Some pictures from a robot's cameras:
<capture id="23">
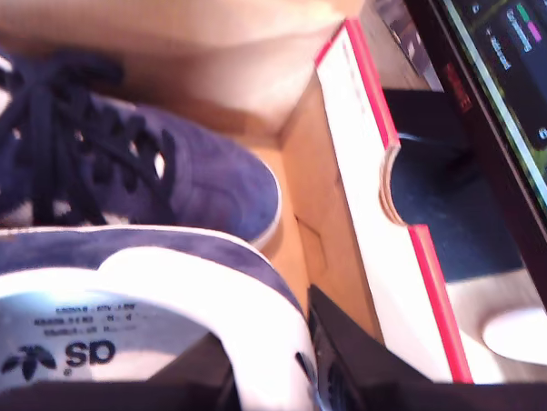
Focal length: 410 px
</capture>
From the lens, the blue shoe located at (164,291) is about 88 millimeters away.
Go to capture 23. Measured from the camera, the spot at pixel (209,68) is 243 millimeters away.
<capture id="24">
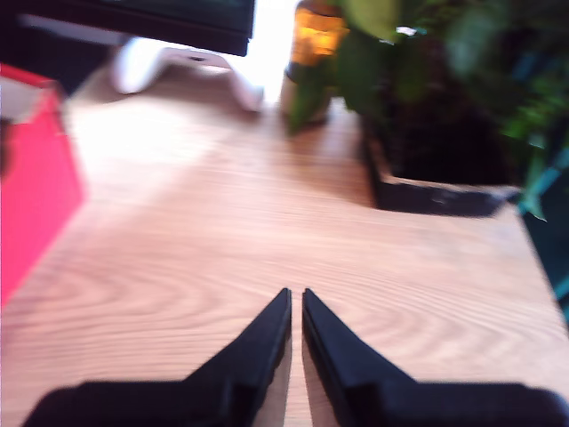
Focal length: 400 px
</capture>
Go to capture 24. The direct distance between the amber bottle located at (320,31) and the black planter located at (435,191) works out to 173 millimeters.
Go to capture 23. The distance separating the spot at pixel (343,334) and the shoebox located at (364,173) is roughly 131 millimeters.
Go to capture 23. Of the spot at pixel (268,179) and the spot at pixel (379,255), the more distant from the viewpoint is the spot at pixel (268,179).
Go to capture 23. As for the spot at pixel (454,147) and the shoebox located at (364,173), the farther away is the spot at pixel (454,147).
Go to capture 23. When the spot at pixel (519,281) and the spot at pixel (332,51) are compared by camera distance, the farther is the spot at pixel (519,281).
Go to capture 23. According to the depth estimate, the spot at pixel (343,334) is 96 millimeters from the camera.
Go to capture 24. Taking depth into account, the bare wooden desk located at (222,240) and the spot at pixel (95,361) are 121 millimeters apart.
